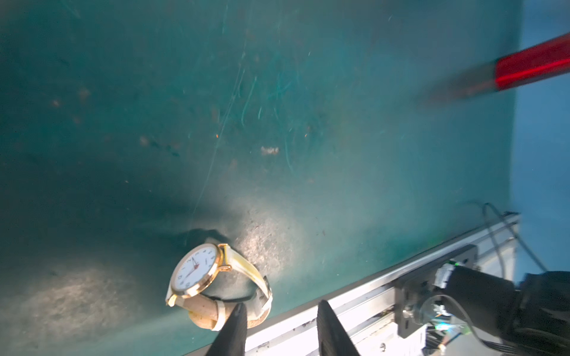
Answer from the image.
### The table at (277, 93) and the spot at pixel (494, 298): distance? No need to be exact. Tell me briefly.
roughly 0.29 metres

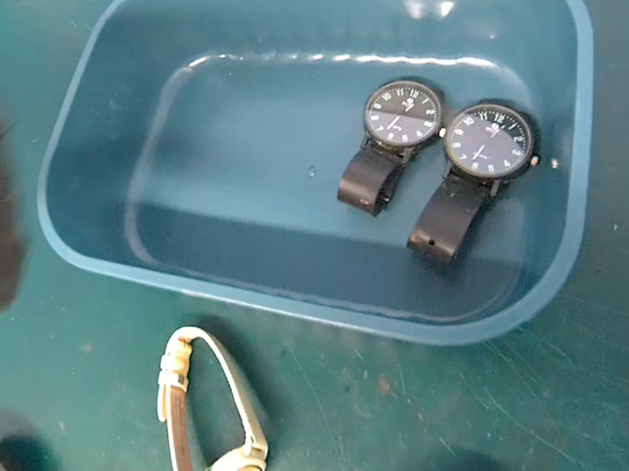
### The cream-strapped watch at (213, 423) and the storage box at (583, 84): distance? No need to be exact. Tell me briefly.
roughly 0.22 metres

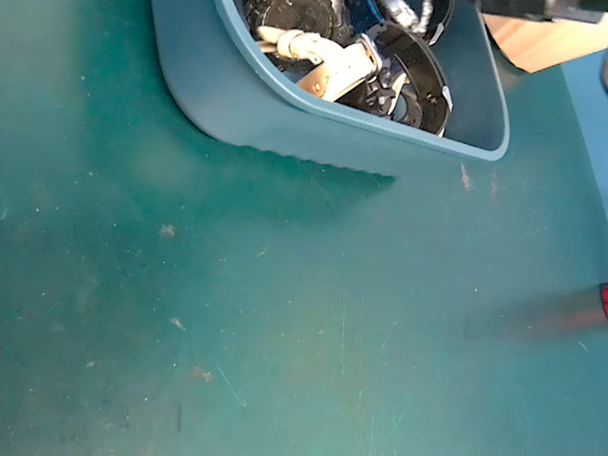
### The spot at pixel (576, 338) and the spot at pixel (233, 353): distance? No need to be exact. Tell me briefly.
roughly 0.39 metres

